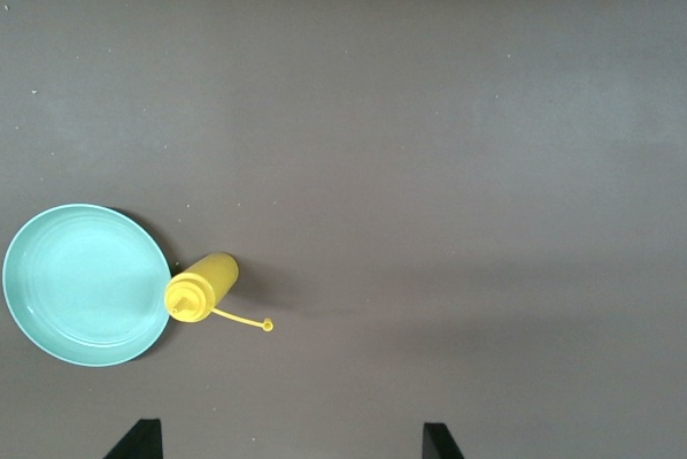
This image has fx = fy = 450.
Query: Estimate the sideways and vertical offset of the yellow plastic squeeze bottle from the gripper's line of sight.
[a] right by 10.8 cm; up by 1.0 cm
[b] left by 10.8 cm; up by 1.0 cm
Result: b
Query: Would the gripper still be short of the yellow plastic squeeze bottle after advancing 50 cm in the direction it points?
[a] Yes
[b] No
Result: b
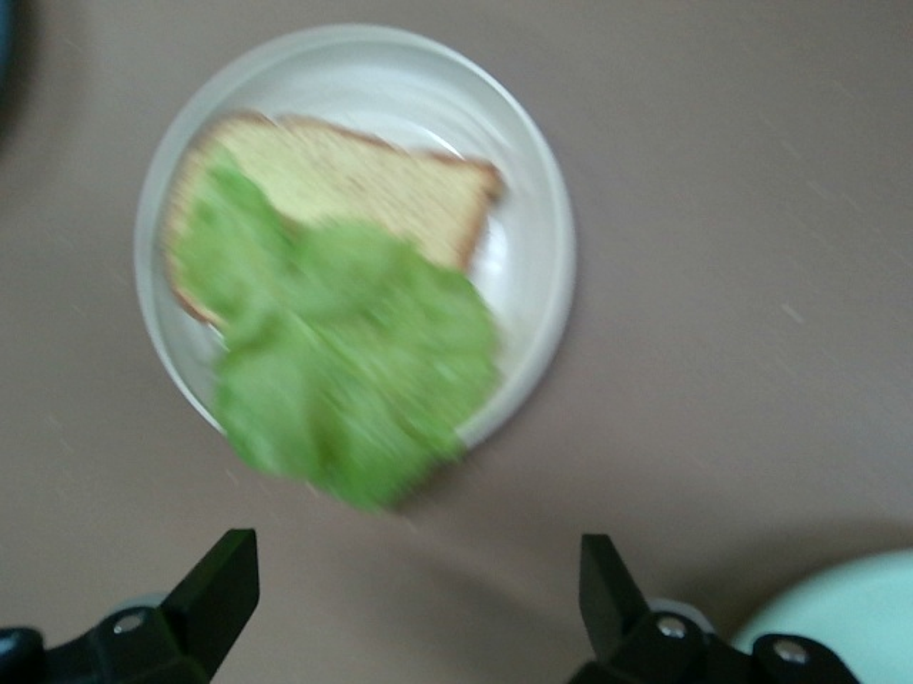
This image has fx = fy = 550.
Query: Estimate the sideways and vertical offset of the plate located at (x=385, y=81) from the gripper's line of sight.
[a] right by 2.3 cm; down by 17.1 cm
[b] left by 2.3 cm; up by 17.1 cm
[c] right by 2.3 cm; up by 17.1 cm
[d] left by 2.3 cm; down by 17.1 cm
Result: b
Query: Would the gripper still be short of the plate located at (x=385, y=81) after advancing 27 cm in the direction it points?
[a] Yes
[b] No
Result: b
